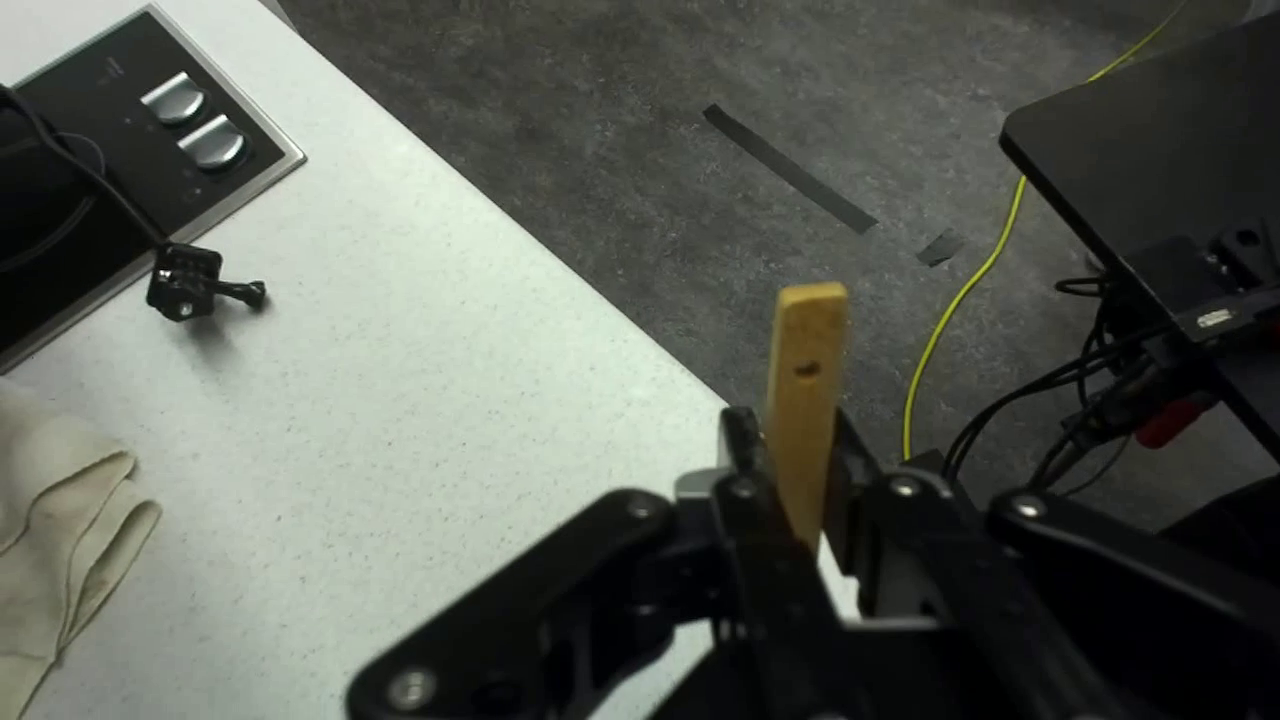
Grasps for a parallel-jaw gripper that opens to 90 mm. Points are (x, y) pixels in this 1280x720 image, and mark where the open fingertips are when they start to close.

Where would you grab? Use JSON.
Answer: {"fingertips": [[155, 318], [248, 276]]}

